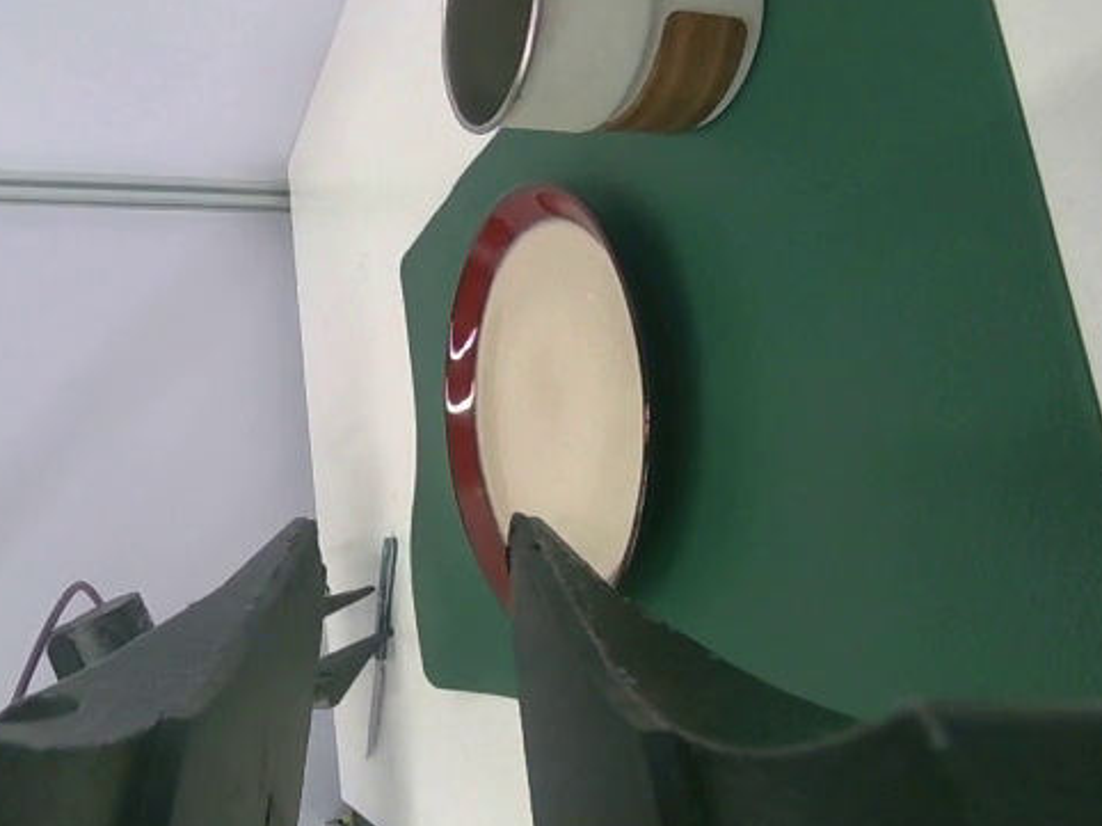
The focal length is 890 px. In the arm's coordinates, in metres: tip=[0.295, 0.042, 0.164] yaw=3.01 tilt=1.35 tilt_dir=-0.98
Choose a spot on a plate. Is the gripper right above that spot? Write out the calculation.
Plate: pixel (547, 413)
Spot straight below the gripper: (1061, 488)
Gap right in the image ≈ -0.231 m
Gap up in the image ≈ 0.007 m
Image right, in the arm's axes = (cos(yaw), sin(yaw)) = (cos(3.01), sin(3.01)) = (-0.991, 0.131)
Image up, in the arm's axes = (-sin(yaw), cos(yaw)) = (-0.131, -0.991)
Move = gap right * image right + gap up * image up = -0.231 * (-0.991, 0.131) + 0.007 * (-0.131, -0.991) = (0.228, -0.037) m
Goal = tip + move = (0.295, 0.042) + (0.228, -0.037) = (0.523, 0.005) m
Distance to move = sqrt(0.228^2 + (-0.037)^2) = 0.231 m
Lined up (within 0.02 m)? 0.231 >= 0.02, so no
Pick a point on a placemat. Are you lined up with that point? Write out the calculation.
Placemat: pixel (892, 522)
Spot straight below the gripper: (1061, 488)
Gap right in the image ≈ -0.046 m
Gap up in the image ≈ -0.015 m
Image right, in the arm's axes = (cos(yaw), sin(yaw)) = (cos(3.01), sin(3.01)) = (-0.991, 0.131)
Image up, in the arm's axes = (-sin(yaw), cos(yaw)) = (-0.131, -0.991)
Move = gap right * image right + gap up * image up = -0.046 * (-0.991, 0.131) + (-0.015) * (-0.131, -0.991) = (0.048, 0.009) m
Goal = tip + move = (0.295, 0.042) + (0.048, 0.009) = (0.343, 0.051) m
Distance to move = sqrt(0.048^2 + 0.009^2) = 0.049 m
Lined up (within 0.02 m)? 0.049 >= 0.02, so no
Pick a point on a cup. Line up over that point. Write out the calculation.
Cup: pixel (597, 12)
Spot straight below the gripper: (1061, 488)
Gap right in the image ≈ -0.092 m
Gap up in the image ≈ 0.129 m
Image right, in the arm's axes = (cos(yaw), sin(yaw)) = (cos(3.01), sin(3.01)) = (-0.991, 0.131)
Image up, in the arm's axes = (-sin(yaw), cos(yaw)) = (-0.131, -0.991)
Move = gap right * image right + gap up * image up = -0.092 * (-0.991, 0.131) + 0.129 * (-0.131, -0.991) = (0.074, -0.140) m
Goal = tip + move = (0.295, 0.042) + (0.074, -0.140) = (0.369, -0.098) m
Distance to move = sqrt(0.074^2 + (-0.140)^2) = 0.158 m
Lined up before moving (within 0.02 m)? 0.158 >= 0.02, so no
